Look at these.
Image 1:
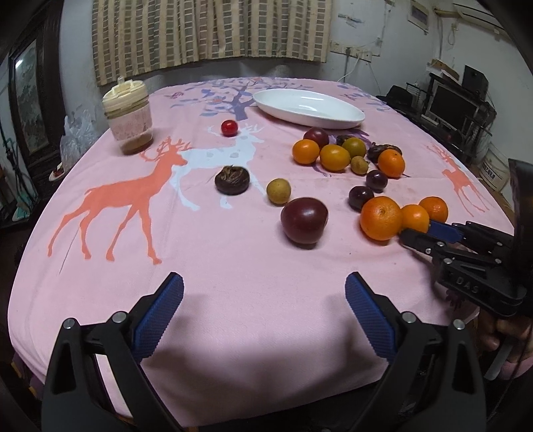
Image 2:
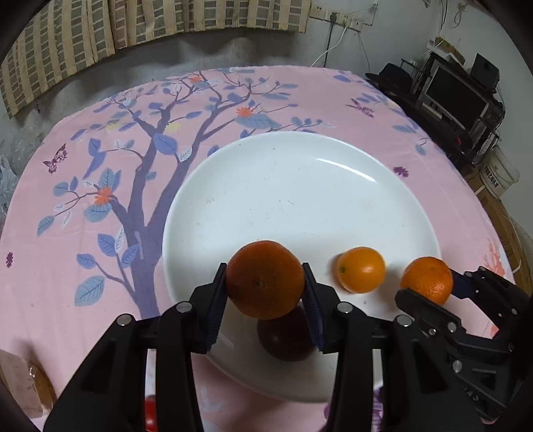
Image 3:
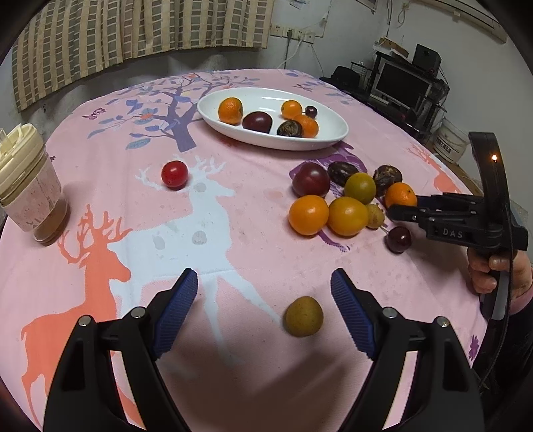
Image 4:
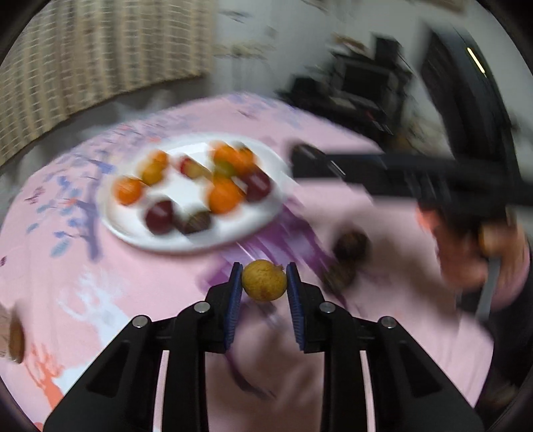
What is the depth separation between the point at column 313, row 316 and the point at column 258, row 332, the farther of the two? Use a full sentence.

The point at column 258, row 332 sits deeper in the scene than the point at column 313, row 316, by 7.2 cm.

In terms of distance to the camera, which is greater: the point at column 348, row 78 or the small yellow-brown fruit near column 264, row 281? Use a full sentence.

Of the point at column 348, row 78 and the small yellow-brown fruit near column 264, row 281, the more remote from the camera is the point at column 348, row 78.

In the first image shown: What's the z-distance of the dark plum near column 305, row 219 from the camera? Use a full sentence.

The scene depth at the dark plum near column 305, row 219 is 15.8 cm.

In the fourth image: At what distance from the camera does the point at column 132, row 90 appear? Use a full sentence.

The distance between the lens and the point at column 132, row 90 is 71.1 cm.

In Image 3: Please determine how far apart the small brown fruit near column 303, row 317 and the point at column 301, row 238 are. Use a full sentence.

The direct distance between the small brown fruit near column 303, row 317 and the point at column 301, row 238 works out to 7.8 cm.

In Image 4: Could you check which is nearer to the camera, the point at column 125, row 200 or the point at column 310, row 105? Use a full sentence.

Of the point at column 125, row 200 and the point at column 310, row 105, the shallower in depth is the point at column 125, row 200.

